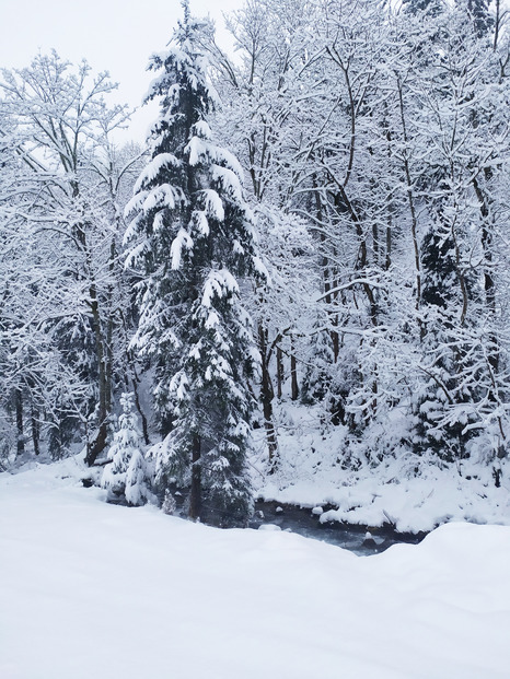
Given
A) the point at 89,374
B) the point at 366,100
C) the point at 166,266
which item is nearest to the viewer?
the point at 166,266

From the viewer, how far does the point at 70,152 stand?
1752 cm

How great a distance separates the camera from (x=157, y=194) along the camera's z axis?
10.9m

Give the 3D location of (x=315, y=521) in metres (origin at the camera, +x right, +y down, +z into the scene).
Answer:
(1.83, 5.48, 14.57)

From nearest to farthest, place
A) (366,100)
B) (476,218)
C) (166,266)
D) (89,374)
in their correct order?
(166,266) < (476,218) < (366,100) < (89,374)

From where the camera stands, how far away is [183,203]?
1157 centimetres

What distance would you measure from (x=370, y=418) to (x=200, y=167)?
994 cm

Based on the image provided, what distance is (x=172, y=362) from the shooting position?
11.8m

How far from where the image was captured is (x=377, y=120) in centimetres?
1748

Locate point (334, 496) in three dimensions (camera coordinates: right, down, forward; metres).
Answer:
(2.55, 5.06, 15.52)

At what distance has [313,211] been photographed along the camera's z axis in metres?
21.4

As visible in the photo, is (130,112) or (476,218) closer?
(476,218)

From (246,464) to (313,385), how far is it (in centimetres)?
1004

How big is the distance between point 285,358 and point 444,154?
1667cm

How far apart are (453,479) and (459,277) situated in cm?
603

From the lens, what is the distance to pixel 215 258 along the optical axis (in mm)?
12055

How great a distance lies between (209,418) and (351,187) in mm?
12255

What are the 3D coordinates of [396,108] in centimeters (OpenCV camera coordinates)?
(499, -813, 1702)

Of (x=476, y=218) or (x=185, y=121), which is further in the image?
(x=476, y=218)

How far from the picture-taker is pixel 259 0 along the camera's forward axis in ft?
57.2

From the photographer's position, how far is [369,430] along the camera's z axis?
17750 millimetres

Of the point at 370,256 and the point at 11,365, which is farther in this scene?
the point at 370,256

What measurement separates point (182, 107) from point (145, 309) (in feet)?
16.2
